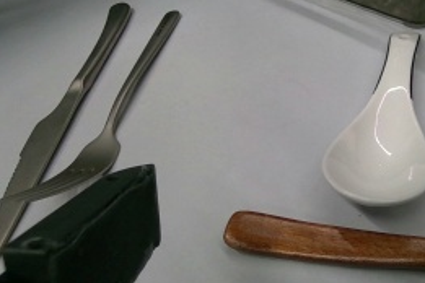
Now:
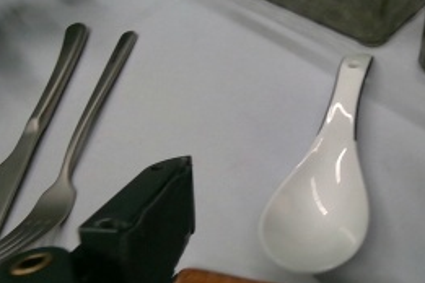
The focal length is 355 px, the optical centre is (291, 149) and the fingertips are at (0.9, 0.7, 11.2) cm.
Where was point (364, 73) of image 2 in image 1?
[415, 46]
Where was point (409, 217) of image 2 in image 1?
out of view
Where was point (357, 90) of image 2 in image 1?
[410, 59]
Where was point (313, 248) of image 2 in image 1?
[380, 182]
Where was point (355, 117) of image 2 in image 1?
[410, 80]
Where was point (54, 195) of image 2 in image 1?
[98, 148]
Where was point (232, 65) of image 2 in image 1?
[277, 41]
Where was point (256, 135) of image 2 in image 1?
[307, 98]
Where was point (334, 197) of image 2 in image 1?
[396, 145]
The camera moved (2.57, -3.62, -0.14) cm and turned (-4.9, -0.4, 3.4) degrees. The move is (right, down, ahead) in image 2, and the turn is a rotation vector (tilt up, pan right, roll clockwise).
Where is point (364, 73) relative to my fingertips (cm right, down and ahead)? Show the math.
Match in image 1: (415, 46)
Lens distortion: small
Without the rotation = (415, 46) rotated by (4.9, 0.4, -3.4) degrees = (414, 4)
Disparity in y = 4 - 73 = -69 px
Pixels from centre = 4 - 149 = -145 px
Depth = (focal length * move down - pixels from centre * move ahead) / disparity = (355 * (-3.62) - (-145) * (-0.14)) / (-69) = (-1285.1 - 20.3) / (-69) = -1305.4 / (-69) = 18.9 cm
Right of the camera = (x - centre x) * depth / focal length = (364 - 291) * 18.9 / 355 = 3.9 cm
Down from the camera = (y - centre y) * depth / focal length = (73 - 149) * 18.9 / 355 = -4.0 cm
From the fingertips = (right, down, depth) - fingertips = (3.9, -4.0, 18.9) - (0.9, 0.7, 11.2) = (3.0, -4.7, 7.7) cm
Between the fingers? no
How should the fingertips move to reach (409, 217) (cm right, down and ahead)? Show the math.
Match in image 1: out of view, so can't triangulate
Depth by eye ≈ 14.8 cm
Right of the camera = (x - centre x) * depth / focal length = (409 - 291) * 14.8 / 355 = 4.9 cm
Down from the camera = (y - centre y) * depth / focal length = (217 - 149) * 14.8 / 355 = 2.8 cm
From the fingertips = (right, down, depth) - fingertips = (4.9, 2.8, 14.8) - (0.9, 0.7, 11.2) = (4.0, 2.1, 3.6) cm
Between the fingers? no
